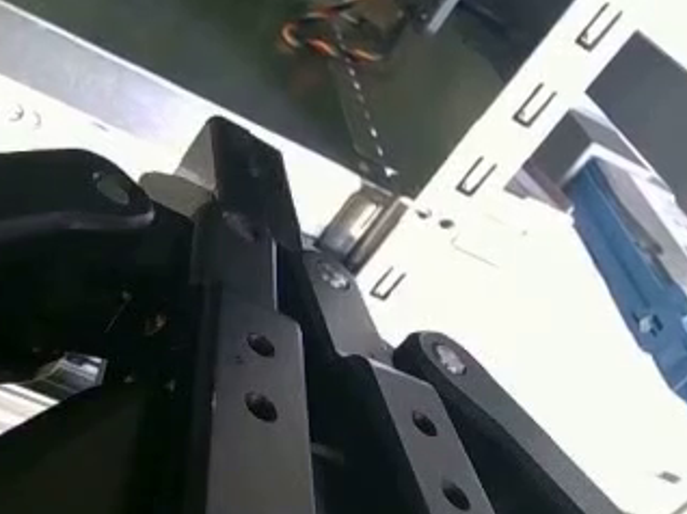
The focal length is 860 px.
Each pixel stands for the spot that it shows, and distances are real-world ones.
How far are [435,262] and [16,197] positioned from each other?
152 millimetres

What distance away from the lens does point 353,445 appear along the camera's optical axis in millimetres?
95

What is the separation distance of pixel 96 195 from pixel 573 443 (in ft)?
1.59

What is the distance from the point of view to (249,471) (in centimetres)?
7.4

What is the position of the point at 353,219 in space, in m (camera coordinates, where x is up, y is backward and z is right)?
(0.011, -0.236, 0.002)

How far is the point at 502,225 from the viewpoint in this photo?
0.943ft

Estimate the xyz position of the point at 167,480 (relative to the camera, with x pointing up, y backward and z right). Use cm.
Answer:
(-1.9, -7.4, -1.5)

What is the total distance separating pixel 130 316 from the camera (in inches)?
4.30

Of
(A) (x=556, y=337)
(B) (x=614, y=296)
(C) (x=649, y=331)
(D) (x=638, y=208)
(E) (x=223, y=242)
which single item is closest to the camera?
(E) (x=223, y=242)

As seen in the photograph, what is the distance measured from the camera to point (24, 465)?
70mm

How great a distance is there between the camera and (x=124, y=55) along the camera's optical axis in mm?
206

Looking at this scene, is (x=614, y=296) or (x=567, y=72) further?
(x=614, y=296)

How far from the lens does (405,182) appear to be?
0.23 metres

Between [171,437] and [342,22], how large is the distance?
0.812 feet

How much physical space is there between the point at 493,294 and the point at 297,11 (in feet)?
0.68

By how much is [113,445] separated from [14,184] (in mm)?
35

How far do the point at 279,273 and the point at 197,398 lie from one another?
0.148 ft

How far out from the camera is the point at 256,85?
0.782 feet

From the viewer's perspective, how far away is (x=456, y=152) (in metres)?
0.21

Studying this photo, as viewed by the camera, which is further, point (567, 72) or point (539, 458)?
point (567, 72)

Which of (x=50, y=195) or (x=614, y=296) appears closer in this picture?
(x=50, y=195)

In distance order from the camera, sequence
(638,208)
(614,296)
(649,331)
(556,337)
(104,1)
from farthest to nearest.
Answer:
(556,337) > (638,208) > (614,296) > (649,331) > (104,1)

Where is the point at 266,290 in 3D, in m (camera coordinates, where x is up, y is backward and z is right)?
(-0.004, -0.106, -0.010)
